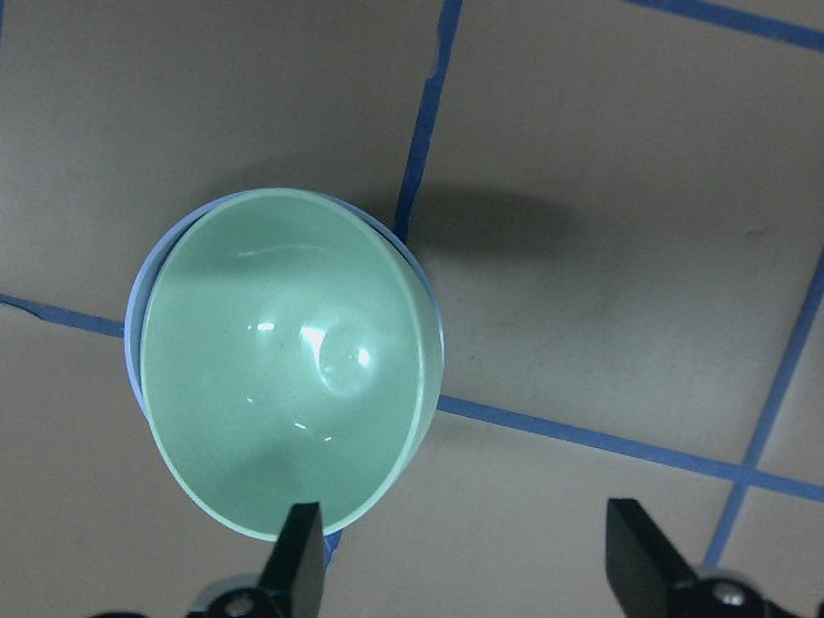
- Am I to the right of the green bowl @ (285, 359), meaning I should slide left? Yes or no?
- Yes.
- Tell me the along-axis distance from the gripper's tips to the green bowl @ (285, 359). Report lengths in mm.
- 180 millimetres.
